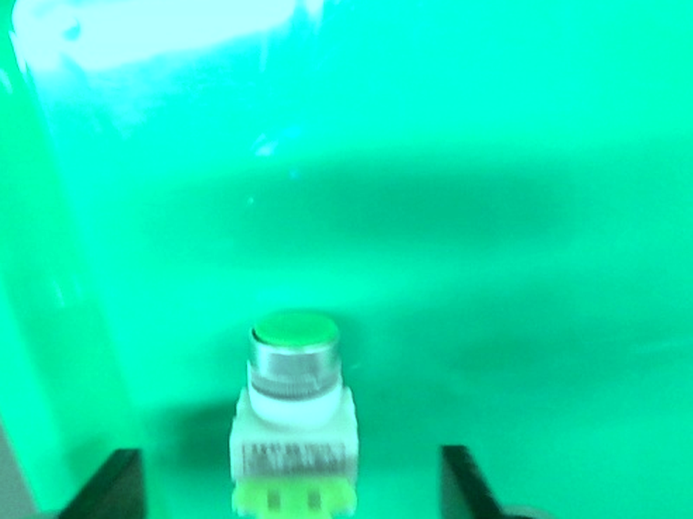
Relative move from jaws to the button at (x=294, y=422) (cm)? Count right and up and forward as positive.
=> [0.1, 2.2, -0.6]
